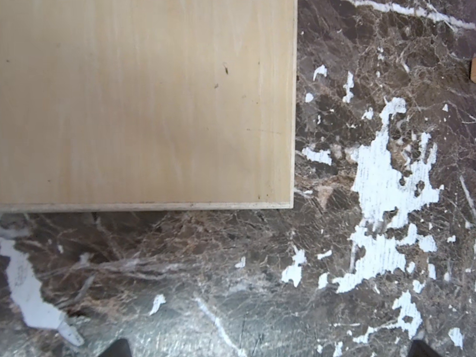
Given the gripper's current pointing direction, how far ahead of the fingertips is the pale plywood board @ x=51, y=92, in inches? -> ~2.4 inches
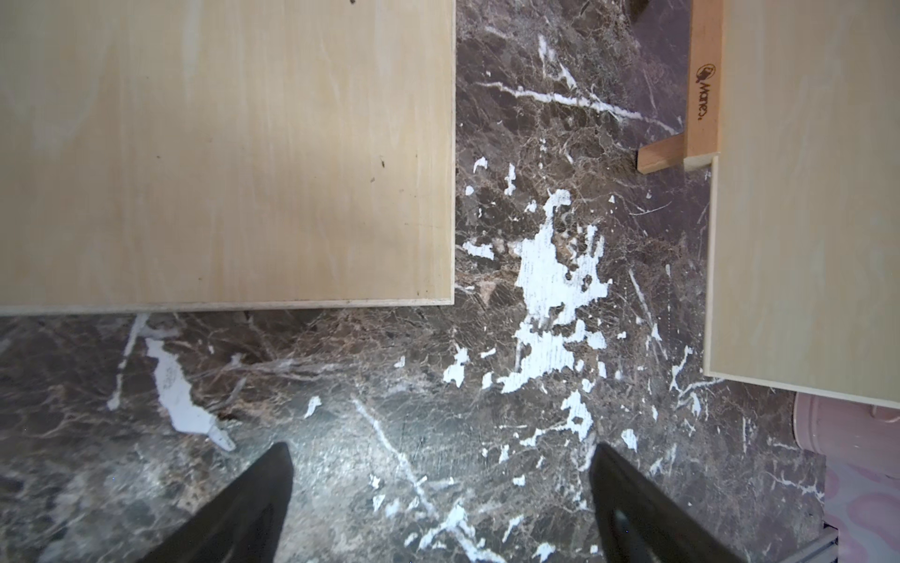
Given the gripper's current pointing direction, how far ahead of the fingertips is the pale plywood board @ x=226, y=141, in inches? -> ~3.1 inches
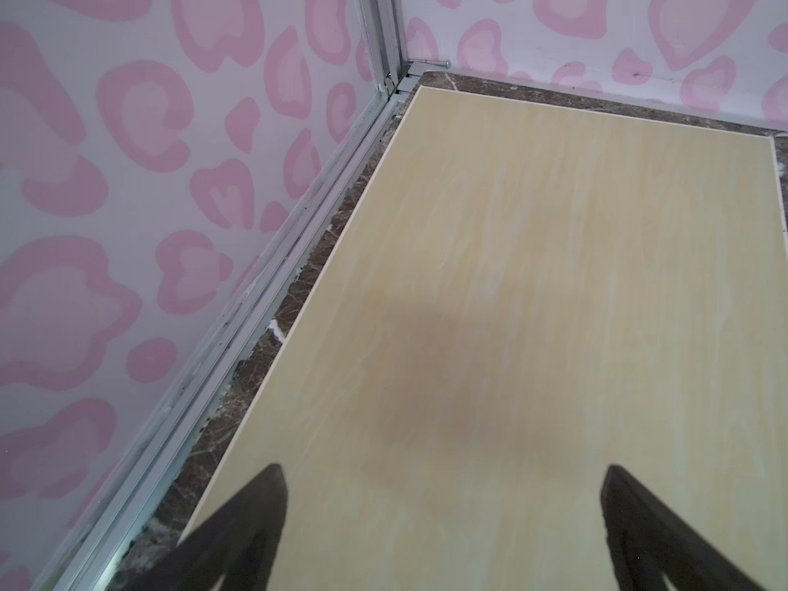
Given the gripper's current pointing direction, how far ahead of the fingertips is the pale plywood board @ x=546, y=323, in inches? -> ~4.8 inches
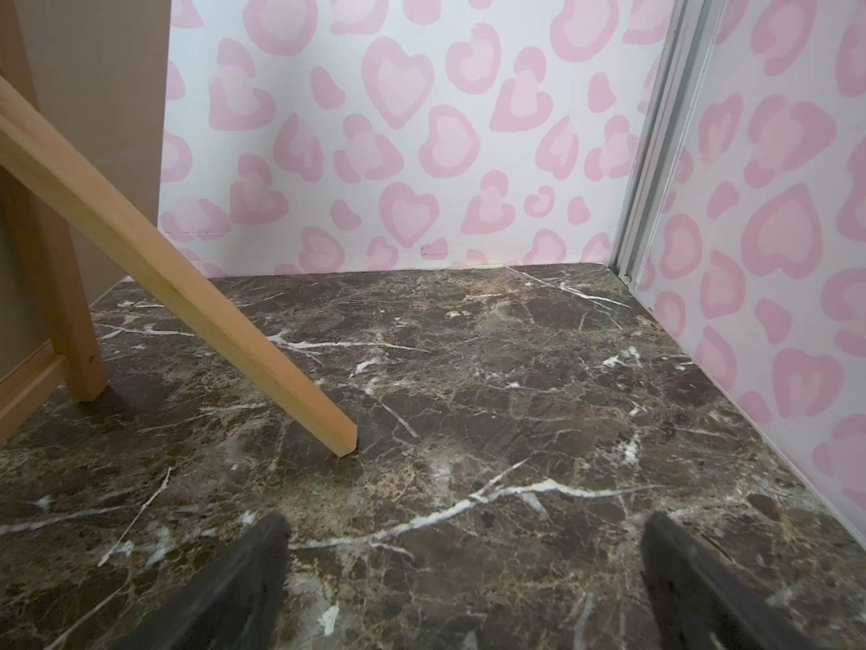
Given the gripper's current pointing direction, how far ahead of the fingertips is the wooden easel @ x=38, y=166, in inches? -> ~3.1 inches
